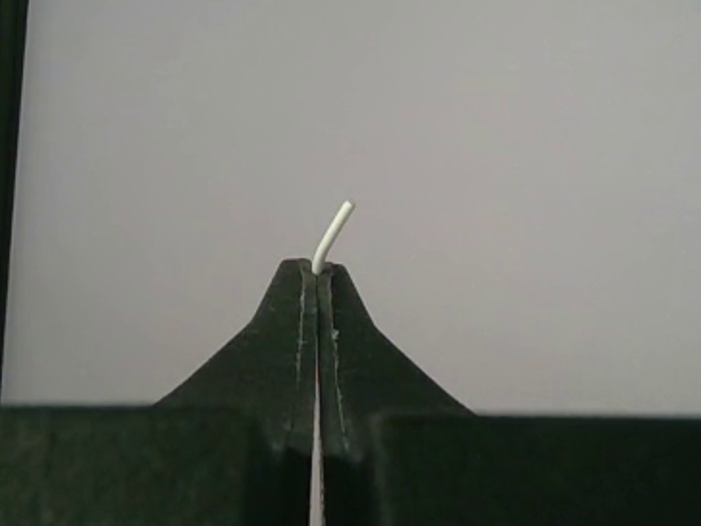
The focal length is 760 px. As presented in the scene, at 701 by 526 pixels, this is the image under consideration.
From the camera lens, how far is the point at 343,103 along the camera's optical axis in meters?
0.735

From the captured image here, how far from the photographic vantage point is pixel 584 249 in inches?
25.61

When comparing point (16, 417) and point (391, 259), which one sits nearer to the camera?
point (16, 417)

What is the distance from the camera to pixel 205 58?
2.634 ft

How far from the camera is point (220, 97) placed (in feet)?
2.626

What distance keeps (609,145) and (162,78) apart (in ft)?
1.616

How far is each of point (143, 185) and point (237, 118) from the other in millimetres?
156

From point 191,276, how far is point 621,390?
1.538 ft

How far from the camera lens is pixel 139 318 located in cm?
90.1

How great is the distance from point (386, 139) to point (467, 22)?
0.134 m

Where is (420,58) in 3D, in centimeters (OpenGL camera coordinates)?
(6.2, 19.3, -69.1)

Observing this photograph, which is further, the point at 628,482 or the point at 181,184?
the point at 181,184

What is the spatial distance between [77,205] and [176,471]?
952mm

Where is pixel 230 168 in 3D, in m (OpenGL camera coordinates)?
(-0.137, 0.105, -0.809)

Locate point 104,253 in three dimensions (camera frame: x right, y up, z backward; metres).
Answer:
(-0.306, 0.014, -0.910)

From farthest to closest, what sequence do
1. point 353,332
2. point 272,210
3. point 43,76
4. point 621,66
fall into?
point 43,76 → point 272,210 → point 621,66 → point 353,332

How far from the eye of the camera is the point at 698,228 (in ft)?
1.992

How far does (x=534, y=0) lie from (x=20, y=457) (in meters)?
0.672

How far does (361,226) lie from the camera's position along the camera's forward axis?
74.8cm

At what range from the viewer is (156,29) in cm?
82.6

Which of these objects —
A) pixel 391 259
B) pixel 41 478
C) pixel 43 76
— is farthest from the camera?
pixel 43 76

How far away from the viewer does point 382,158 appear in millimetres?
724

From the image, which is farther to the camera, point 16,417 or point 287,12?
point 287,12
